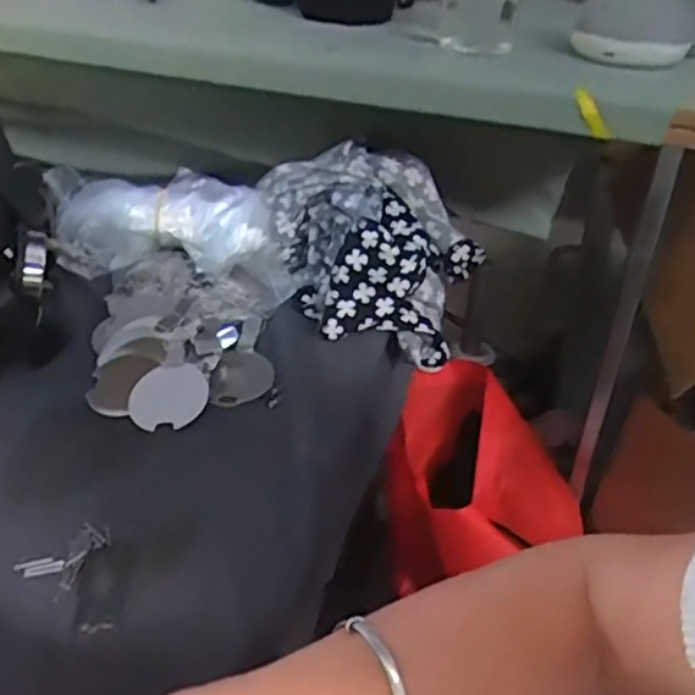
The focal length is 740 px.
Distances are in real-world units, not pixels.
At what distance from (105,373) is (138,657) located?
22.9cm

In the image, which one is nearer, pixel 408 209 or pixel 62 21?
pixel 408 209

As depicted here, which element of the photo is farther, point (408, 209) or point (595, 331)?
point (595, 331)

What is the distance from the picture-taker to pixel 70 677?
0.352 metres

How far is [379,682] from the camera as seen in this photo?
30.3 centimetres

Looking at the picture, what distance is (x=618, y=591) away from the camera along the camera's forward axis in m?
0.326

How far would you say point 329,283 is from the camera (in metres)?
0.598

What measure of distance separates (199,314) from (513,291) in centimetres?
50.3

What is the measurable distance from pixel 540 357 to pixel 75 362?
74.4 cm

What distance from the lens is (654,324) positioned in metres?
0.806

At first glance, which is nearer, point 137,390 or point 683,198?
point 137,390

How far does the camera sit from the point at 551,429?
104.6cm

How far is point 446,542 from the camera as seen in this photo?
28.33 inches

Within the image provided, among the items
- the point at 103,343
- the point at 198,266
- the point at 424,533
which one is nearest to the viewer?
the point at 103,343

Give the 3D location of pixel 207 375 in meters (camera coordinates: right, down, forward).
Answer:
(-0.099, 0.020, 0.517)

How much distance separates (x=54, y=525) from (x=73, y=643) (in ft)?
0.274

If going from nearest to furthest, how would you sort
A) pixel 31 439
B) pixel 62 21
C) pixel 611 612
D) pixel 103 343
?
pixel 611 612
pixel 31 439
pixel 103 343
pixel 62 21

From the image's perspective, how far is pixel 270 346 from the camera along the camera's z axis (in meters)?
0.571

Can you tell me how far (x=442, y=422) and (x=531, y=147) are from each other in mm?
348

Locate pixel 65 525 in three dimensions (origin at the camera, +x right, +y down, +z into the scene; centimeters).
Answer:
(-16.5, 10.4, 42.8)

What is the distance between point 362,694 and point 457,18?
0.557 meters

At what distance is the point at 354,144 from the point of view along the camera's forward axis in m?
0.651

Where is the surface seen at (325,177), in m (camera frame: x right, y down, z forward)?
(-0.019, -0.150, 0.651)
